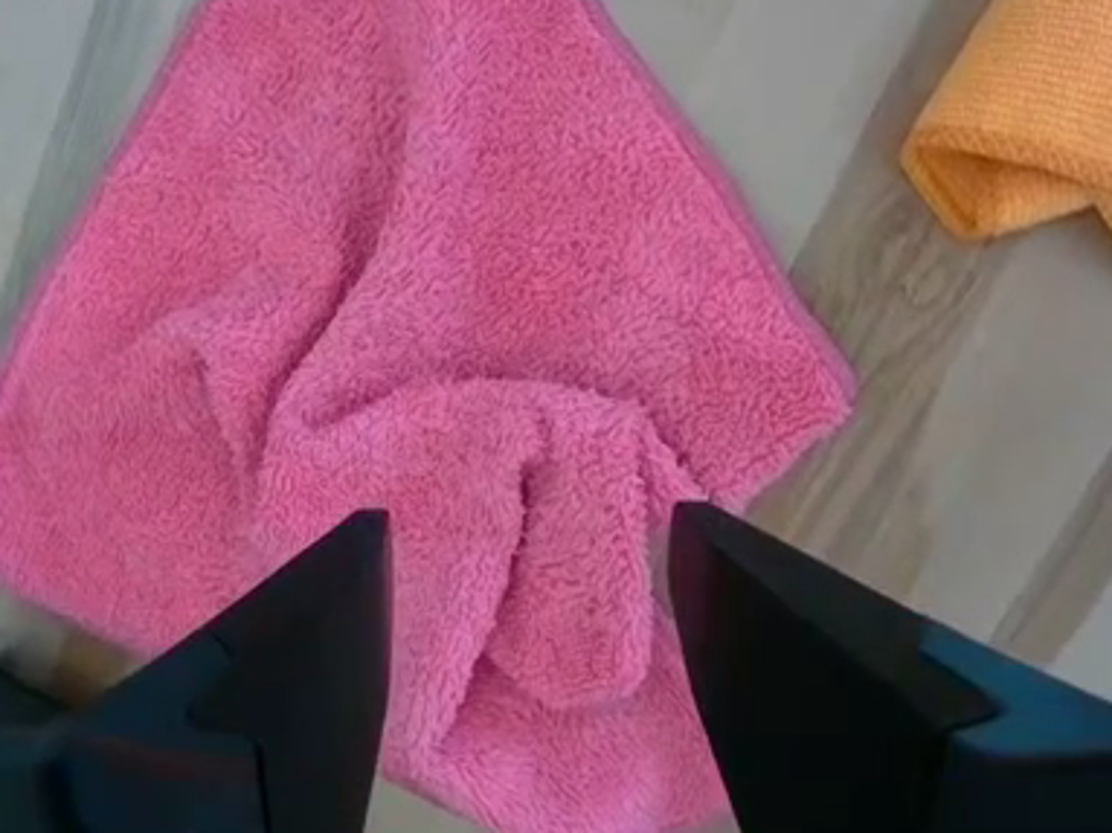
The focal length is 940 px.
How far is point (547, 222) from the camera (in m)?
0.26
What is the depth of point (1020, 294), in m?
0.23
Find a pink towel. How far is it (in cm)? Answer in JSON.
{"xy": [413, 300], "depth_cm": 26.2}
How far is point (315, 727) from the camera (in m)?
0.07
